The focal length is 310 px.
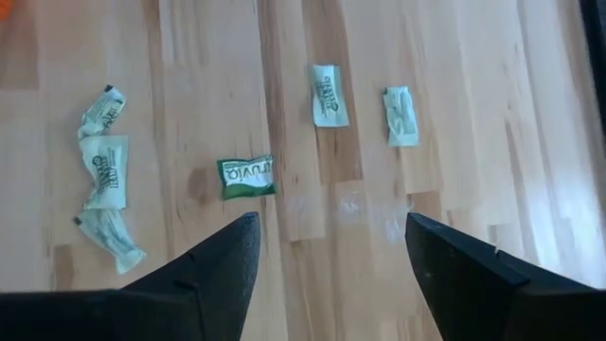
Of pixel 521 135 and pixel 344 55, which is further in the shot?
pixel 521 135

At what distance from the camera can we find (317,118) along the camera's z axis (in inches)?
11.40

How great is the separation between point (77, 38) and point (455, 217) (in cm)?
38.6

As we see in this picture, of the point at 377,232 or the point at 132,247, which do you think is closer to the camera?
the point at 132,247

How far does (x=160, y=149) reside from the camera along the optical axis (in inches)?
10.25

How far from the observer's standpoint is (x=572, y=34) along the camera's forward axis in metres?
0.38

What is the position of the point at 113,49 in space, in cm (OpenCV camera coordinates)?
(-16.6, -10.4, 26.0)

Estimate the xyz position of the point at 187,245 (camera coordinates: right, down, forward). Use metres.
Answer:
(-0.101, 0.063, 0.258)

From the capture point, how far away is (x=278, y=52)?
292 millimetres

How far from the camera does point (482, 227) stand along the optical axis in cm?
32.3

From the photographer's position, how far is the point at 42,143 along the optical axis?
241 millimetres

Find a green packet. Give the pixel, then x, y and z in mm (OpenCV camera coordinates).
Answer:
(246, 177), at (-53, 5, 269)

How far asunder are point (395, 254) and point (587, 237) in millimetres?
242

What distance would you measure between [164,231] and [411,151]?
243mm

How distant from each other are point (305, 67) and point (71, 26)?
20.1 cm

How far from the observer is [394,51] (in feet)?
1.05

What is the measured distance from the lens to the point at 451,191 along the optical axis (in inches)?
12.54
